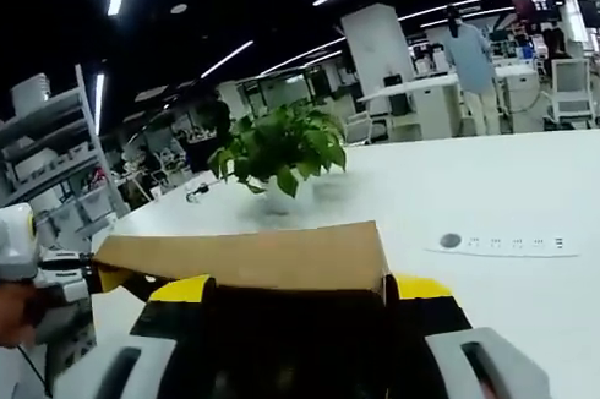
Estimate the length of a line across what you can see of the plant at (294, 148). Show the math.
True size ≈ 35.5 cm
Edges: (215, 173), (342, 134)
Size in the image = √((342 − 215)² + (173 − 134)²) = 133 px
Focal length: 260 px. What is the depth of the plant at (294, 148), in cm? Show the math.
Depth = focal length × true size / size in the image = 260 × 35.5 / 133 = 69.4 cm
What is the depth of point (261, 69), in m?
5.445
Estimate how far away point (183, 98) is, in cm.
539.3
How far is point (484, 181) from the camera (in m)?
0.511
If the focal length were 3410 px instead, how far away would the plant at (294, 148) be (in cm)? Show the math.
Depth = focal length × true size / size in the image = 3410 × 35.5 / 133 = 910.2 cm
